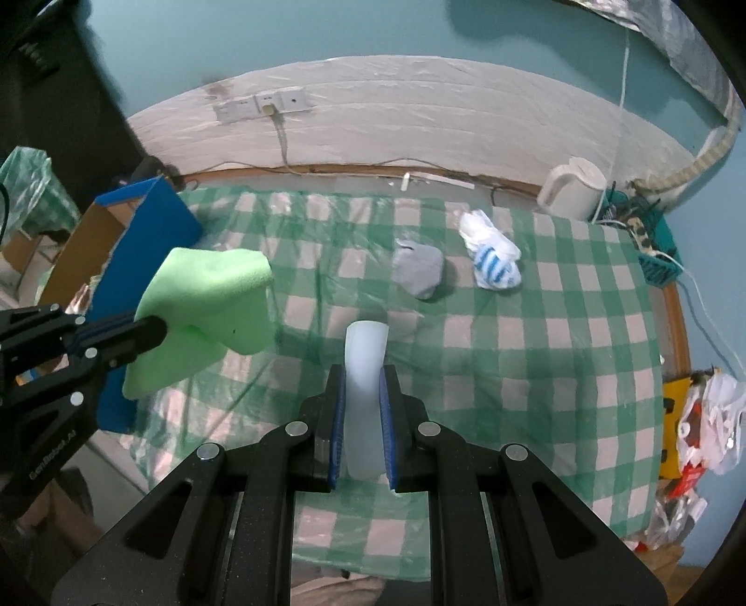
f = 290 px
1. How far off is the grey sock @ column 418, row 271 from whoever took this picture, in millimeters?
261 mm
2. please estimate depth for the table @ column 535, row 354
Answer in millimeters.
256 mm
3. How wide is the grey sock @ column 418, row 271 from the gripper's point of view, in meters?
0.049 m
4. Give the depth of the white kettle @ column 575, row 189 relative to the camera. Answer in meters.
0.533 m
